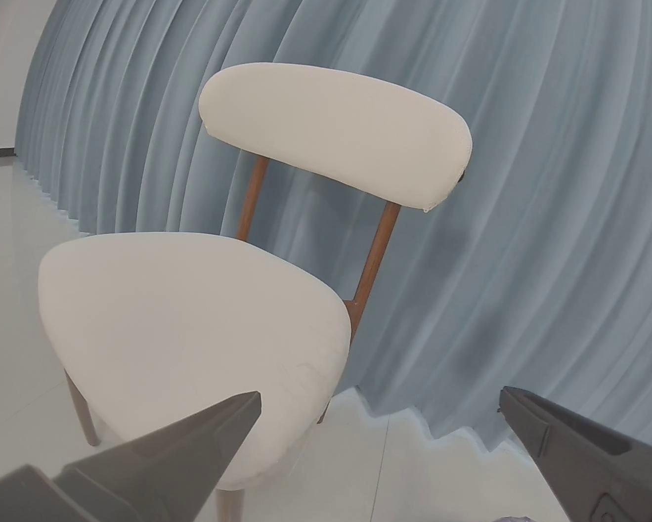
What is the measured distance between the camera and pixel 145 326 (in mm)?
223

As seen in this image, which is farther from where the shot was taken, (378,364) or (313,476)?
(378,364)

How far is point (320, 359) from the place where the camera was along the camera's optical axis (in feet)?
0.853

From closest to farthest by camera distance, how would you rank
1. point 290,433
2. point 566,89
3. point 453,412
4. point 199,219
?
point 290,433
point 566,89
point 453,412
point 199,219

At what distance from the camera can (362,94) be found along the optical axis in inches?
13.56

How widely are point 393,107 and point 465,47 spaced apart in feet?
1.018

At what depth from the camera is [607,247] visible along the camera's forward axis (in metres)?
0.410

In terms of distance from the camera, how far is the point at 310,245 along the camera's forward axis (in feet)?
2.090

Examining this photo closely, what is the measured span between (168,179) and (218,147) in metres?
0.251

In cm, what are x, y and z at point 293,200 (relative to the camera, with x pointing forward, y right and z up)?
(64.0, -8.3, 14.9)

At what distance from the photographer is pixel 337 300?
422 mm

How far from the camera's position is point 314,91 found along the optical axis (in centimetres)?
37.2

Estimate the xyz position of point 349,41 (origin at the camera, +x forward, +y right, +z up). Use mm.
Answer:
(505, 34, 528)

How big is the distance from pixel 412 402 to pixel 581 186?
30.58 inches

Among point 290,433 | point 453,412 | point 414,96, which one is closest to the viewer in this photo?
point 290,433

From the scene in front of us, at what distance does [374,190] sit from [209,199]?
527 millimetres

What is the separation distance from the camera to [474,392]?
549 millimetres

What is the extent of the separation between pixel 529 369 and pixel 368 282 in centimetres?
56.9

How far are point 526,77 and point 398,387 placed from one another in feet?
2.733

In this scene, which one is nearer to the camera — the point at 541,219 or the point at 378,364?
the point at 541,219

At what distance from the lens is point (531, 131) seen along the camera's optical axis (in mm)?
401

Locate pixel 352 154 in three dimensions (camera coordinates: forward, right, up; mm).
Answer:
(378, 37, 164)
